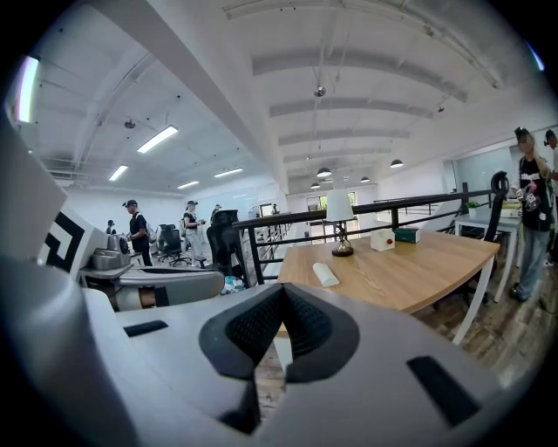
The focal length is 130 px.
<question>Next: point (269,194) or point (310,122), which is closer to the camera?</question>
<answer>point (310,122)</answer>
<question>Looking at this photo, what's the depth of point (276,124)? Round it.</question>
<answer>3.5 metres</answer>
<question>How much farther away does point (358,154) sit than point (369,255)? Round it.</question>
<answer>4.1 metres</answer>
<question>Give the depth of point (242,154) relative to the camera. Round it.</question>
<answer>4.9 metres</answer>
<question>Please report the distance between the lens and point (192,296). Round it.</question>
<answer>0.1 metres</answer>
